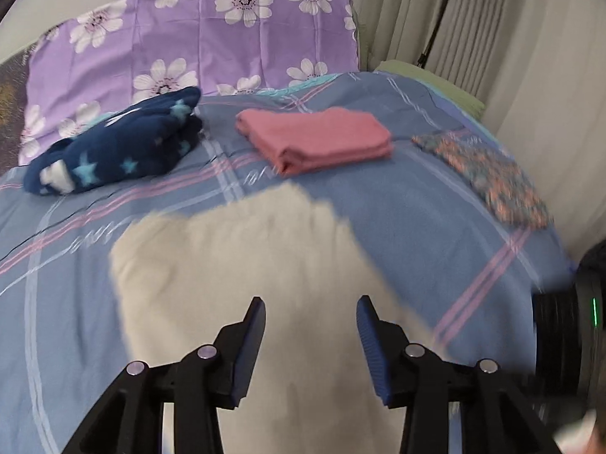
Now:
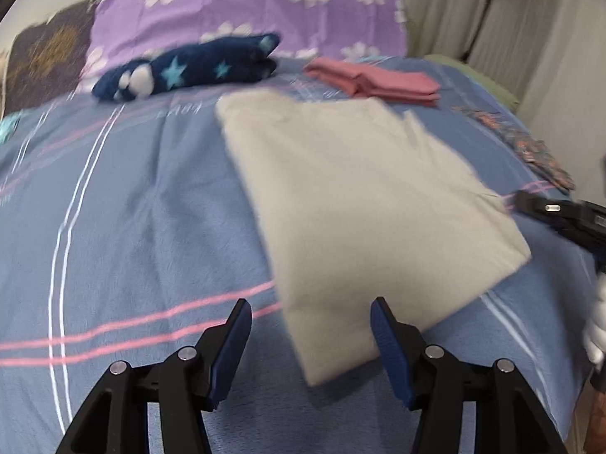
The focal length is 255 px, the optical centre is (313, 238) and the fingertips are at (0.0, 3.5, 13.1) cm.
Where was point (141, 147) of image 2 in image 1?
[65, 295]
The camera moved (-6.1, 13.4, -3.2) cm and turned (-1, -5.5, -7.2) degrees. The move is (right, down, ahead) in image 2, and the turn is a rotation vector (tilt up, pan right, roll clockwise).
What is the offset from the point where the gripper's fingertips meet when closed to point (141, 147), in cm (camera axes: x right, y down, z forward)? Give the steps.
Same point in image 1: (65, 295)
Lens distortion: too large to triangulate
Estimated depth ~ 21.4 cm
Right of the camera ~ -18.4 cm
Down from the camera ~ -9.8 cm
From the fingertips = (right, down, depth) - fingertips = (-18.4, -9.8, 21.4) - (0.0, 3.5, 13.1) = (-18.4, -13.3, 8.3) cm
Between the fingers? no
